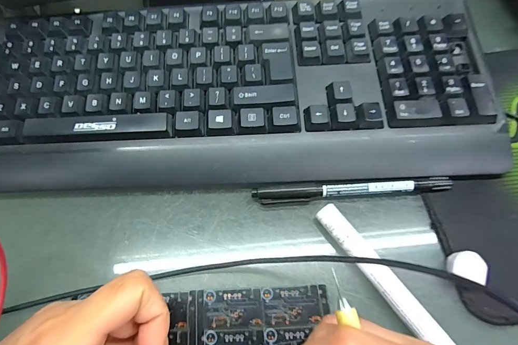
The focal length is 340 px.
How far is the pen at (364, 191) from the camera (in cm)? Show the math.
Edges: (252, 197), (452, 182)
Physical size across the line of sight: about 14.7 cm
Size in pixels = sqrt((452 - 252)^2 + (197 - 182)^2) = 201 px
Depth = focal length * physical size / size in pixels = 340 * 14.7 / 201 = 24.9 cm
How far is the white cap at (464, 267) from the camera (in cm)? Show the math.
Edges: (446, 257), (488, 272)
Physical size across the line of sight: about 2.9 cm
Size in pixels = sqrt((488 - 446)^2 + (272 - 257)^2) = 45 px
Depth = focal length * physical size / size in pixels = 340 * 2.9 / 45 = 21.9 cm
